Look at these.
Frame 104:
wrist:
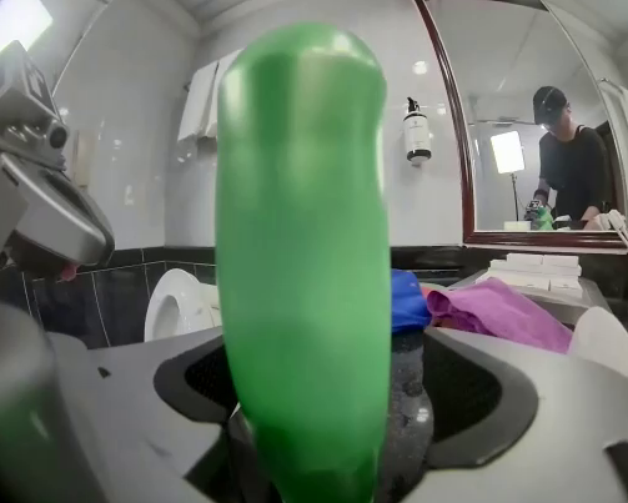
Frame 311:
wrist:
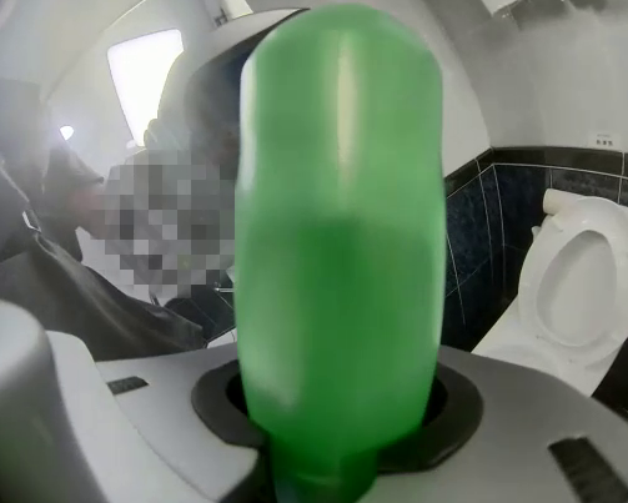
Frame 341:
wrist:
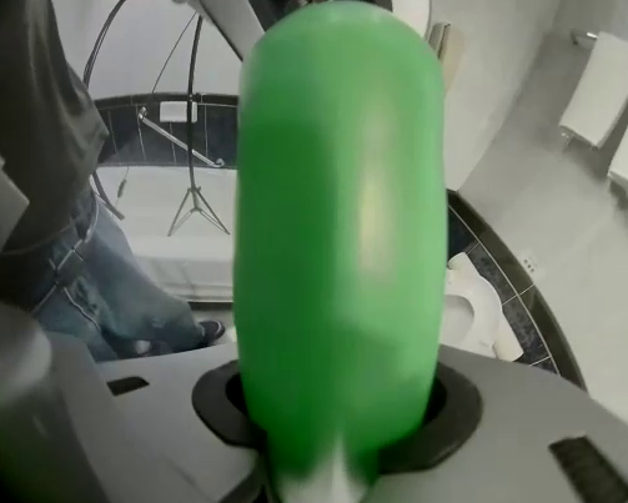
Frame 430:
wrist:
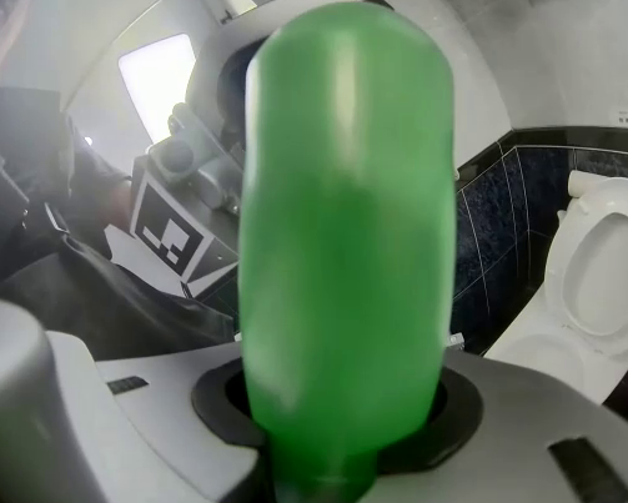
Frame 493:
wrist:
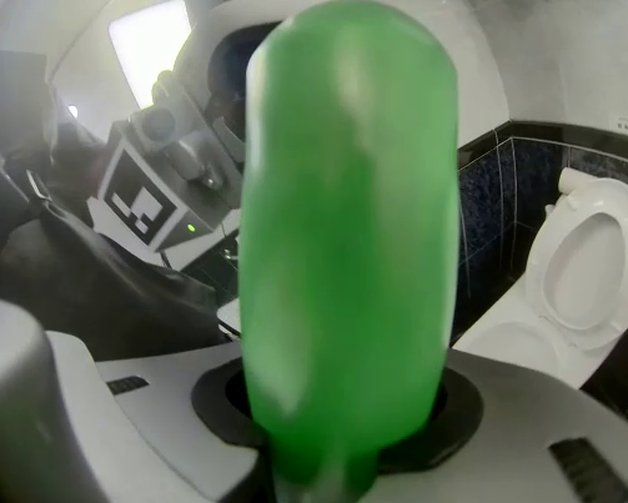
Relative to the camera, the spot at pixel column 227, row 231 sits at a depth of 1.263 m.
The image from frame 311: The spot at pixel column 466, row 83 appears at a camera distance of 0.356 m.
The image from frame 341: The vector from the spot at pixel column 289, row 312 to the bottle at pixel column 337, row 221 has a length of 0.027 m.
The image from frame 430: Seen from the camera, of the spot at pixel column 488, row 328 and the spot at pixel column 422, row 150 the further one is the spot at pixel column 488, row 328.
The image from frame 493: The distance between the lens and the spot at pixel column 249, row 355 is 0.060 m.
